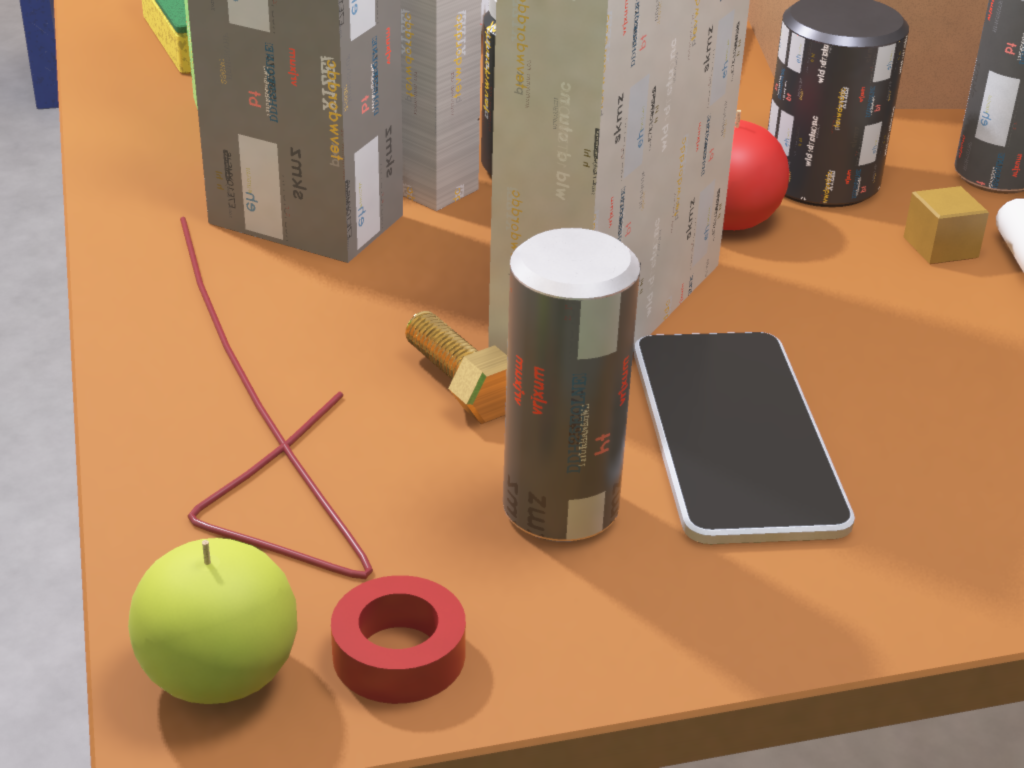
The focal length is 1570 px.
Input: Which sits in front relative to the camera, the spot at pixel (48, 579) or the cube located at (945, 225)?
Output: Closer: the cube located at (945, 225)
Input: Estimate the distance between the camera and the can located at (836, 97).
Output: About 917 millimetres from the camera.
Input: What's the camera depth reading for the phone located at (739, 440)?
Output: 750 millimetres from the camera.
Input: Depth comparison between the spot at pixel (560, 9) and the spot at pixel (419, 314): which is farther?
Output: The spot at pixel (419, 314) is the more distant one.
